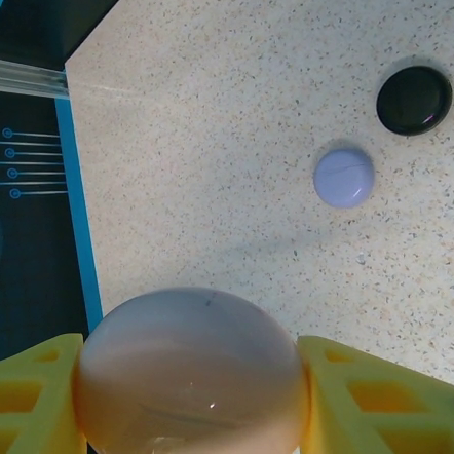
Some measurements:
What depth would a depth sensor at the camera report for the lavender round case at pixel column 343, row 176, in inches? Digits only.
12.8
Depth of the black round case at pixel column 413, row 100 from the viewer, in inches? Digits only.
11.1
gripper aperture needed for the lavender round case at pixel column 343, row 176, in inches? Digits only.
1.9
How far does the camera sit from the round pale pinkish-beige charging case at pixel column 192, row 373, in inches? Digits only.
3.0
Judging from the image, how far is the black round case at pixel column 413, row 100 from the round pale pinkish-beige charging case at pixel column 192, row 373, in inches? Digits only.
11.1
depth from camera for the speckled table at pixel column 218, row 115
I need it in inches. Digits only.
17.6
